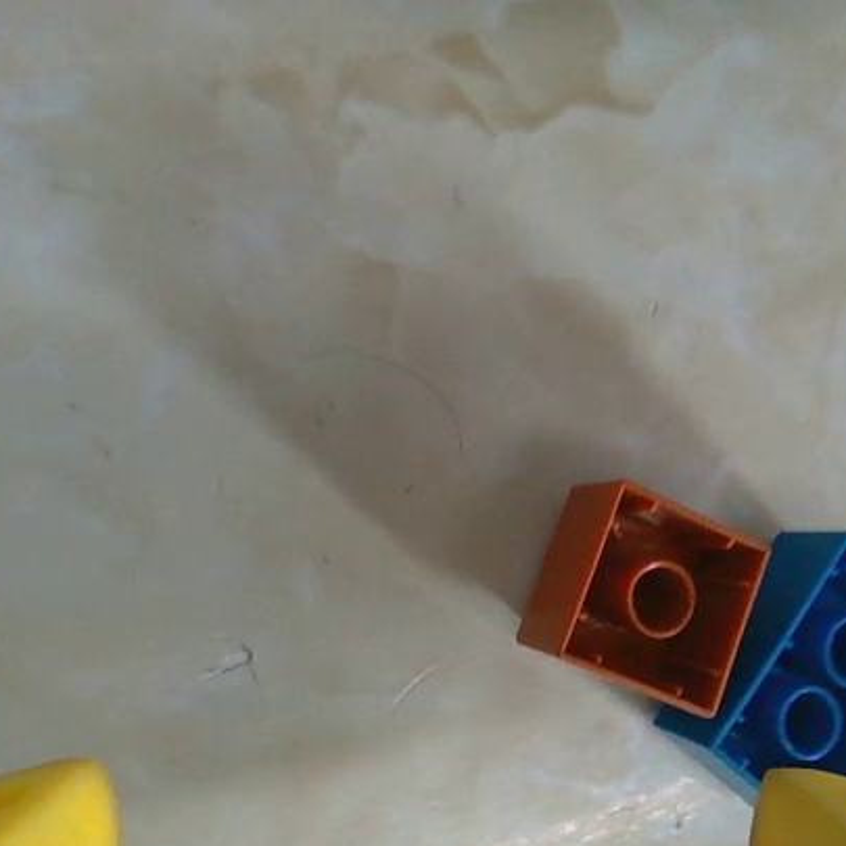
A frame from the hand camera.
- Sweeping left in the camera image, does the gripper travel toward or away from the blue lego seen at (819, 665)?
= away from
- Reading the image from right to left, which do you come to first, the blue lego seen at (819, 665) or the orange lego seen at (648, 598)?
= the blue lego
